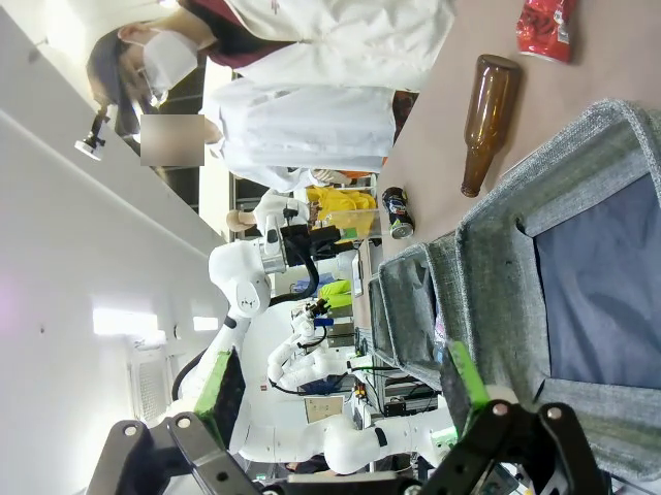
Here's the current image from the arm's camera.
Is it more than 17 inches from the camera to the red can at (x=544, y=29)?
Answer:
No
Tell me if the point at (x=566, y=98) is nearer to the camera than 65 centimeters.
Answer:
Yes
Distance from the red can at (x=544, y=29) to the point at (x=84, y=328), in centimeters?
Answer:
259.6
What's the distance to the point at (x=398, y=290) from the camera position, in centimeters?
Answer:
76.3
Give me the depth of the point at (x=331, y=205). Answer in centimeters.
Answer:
256.5
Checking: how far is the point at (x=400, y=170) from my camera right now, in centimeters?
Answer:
95.9
